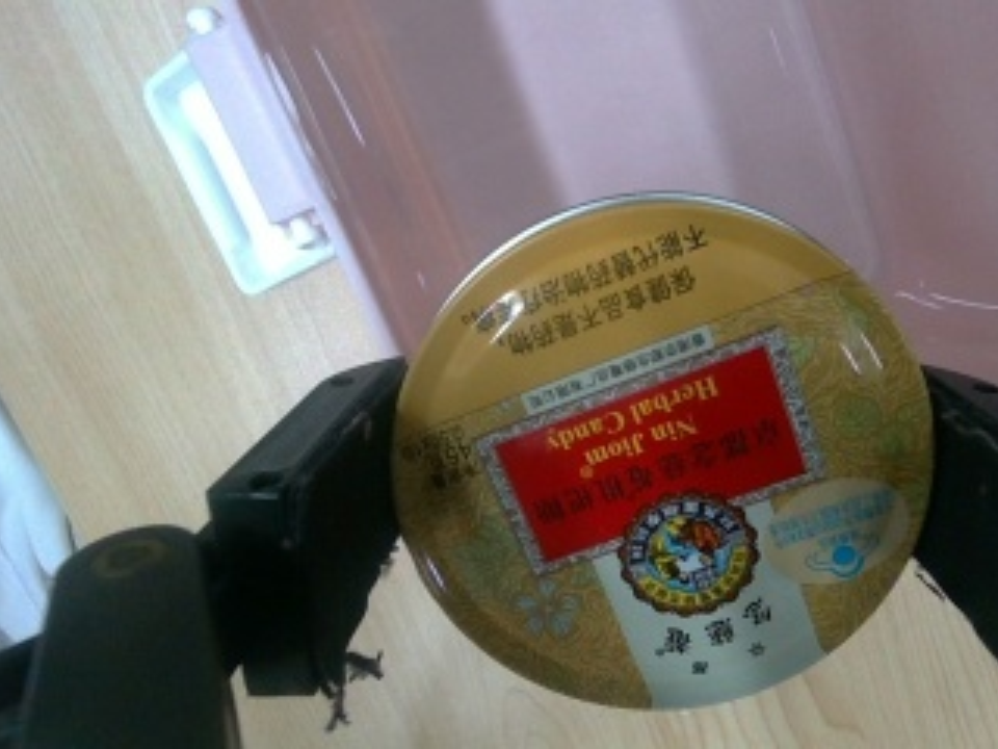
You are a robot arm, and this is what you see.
What does the round tin measure across? 6.3 cm.
